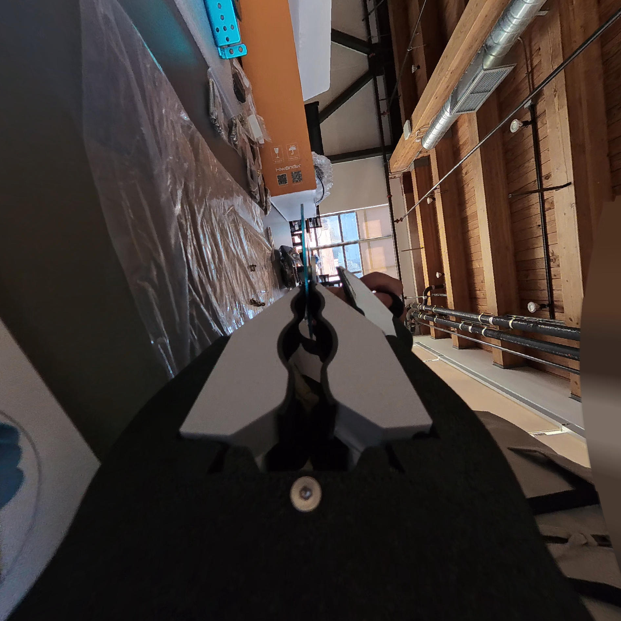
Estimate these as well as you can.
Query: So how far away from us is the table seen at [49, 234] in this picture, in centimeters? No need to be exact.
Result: ~7 centimeters
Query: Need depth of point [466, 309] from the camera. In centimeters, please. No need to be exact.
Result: ~476 centimeters
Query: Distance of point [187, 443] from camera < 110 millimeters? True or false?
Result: true
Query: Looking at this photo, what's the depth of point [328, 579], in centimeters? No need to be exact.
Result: ~4 centimeters
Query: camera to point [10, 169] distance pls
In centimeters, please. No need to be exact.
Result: ~7 centimeters
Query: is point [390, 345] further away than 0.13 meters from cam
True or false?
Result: false
